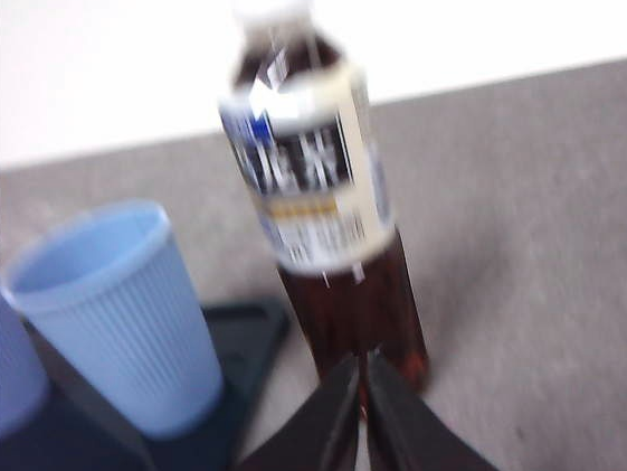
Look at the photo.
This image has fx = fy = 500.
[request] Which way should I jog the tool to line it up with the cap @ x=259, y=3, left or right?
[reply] left
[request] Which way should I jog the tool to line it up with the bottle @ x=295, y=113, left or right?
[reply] left
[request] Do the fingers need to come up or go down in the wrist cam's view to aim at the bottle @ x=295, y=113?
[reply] up
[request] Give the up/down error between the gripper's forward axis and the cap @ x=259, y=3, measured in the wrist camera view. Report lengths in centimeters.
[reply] up 8.7 cm
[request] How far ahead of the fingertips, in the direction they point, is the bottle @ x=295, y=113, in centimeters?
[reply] 6.9 cm
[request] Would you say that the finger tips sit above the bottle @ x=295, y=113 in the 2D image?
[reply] no
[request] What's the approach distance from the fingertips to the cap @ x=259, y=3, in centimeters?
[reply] 8.0 cm
